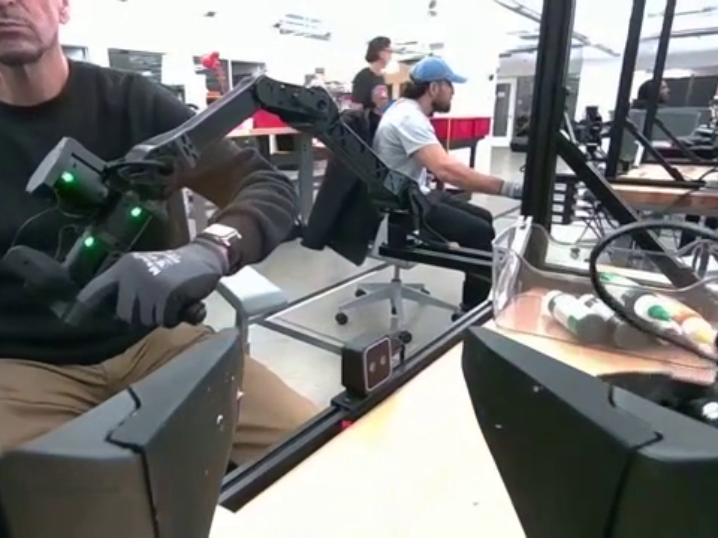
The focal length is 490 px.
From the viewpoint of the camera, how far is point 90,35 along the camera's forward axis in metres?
3.664

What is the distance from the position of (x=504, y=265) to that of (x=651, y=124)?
214.3 centimetres

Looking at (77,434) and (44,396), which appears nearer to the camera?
(77,434)

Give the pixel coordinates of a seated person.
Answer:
[62, 224]

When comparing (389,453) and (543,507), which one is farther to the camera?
(389,453)

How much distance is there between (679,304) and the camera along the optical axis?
0.550m

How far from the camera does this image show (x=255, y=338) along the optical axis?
2355 mm

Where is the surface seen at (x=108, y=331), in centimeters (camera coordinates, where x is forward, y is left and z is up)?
(69.4, 37.6, -9.3)

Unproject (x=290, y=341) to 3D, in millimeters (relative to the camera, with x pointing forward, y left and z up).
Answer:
(2327, 333, -349)

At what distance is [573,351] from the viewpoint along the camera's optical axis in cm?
57.2

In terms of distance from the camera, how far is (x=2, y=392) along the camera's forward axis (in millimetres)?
596

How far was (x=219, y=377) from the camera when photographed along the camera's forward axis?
84 mm

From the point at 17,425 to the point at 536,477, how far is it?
688mm

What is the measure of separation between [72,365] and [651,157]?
88.74 inches

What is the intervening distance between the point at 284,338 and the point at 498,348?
2.325 m

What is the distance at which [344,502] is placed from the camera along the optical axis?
33.5 cm

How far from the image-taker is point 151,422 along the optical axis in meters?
0.062
